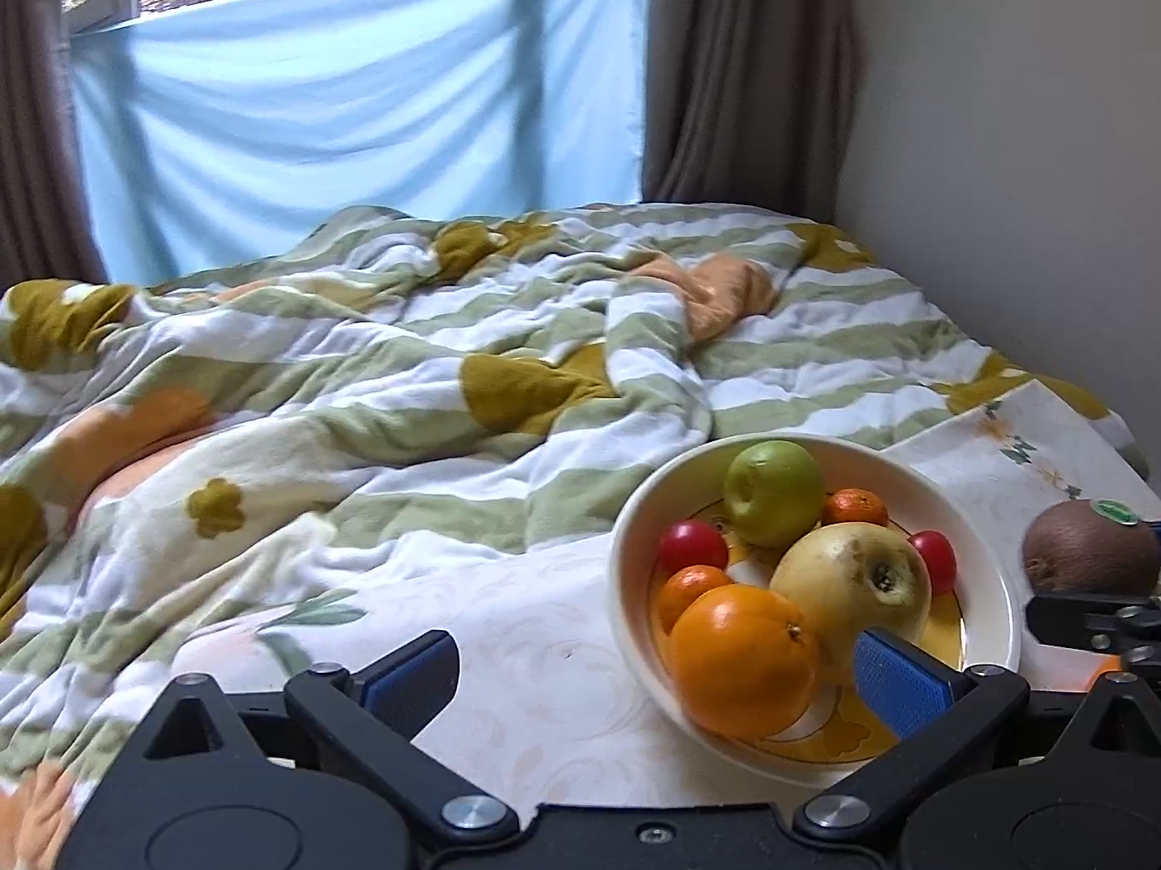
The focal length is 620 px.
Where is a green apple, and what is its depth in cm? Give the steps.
Location: (771, 493)
Opposite edges: (725, 509), (823, 480)
Size in pixels = √((823 - 725)² + (509 - 480)²) = 102 px
Real size ≈ 5.0 cm
Distance = focal length · real size / size in pixels = 620 · 5.0 / 102 = 30.4 cm
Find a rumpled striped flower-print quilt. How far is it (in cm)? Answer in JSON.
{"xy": [367, 382], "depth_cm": 64.2}
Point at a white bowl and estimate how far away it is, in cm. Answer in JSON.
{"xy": [998, 580], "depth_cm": 26.7}
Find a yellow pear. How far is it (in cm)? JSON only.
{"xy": [846, 580], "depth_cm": 22.5}
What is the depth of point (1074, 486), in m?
0.368
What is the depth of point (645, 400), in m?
0.580
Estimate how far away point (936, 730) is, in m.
0.078
